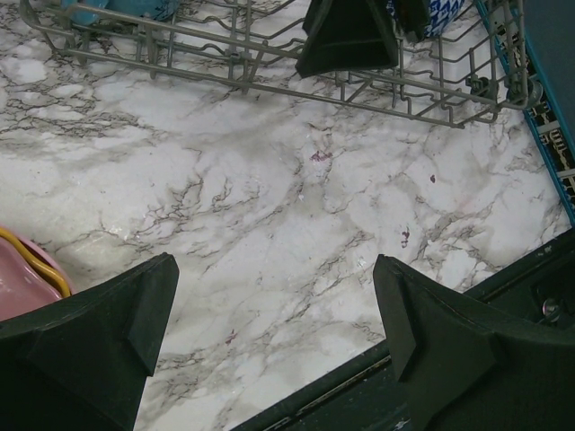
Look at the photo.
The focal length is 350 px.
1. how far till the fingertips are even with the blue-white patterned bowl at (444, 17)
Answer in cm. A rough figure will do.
Approximately 36 cm
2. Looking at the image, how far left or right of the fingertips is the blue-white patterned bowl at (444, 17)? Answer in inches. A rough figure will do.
7 in to the right
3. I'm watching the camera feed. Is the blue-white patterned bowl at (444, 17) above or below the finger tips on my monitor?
Above
